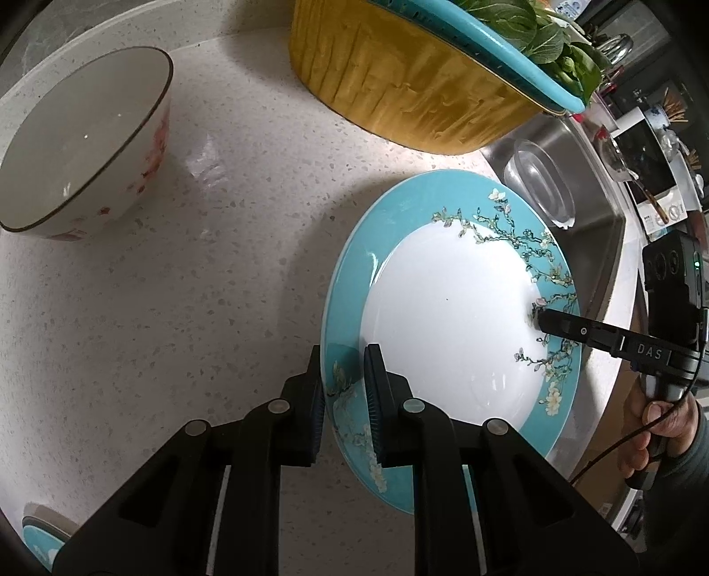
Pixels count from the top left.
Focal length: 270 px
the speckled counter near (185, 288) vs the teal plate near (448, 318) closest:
The speckled counter
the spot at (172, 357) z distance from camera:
0.124 metres
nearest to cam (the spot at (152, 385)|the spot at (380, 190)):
The spot at (152, 385)
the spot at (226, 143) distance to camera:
0.156 metres
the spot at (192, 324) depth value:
0.131 metres
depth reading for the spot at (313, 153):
0.174 metres
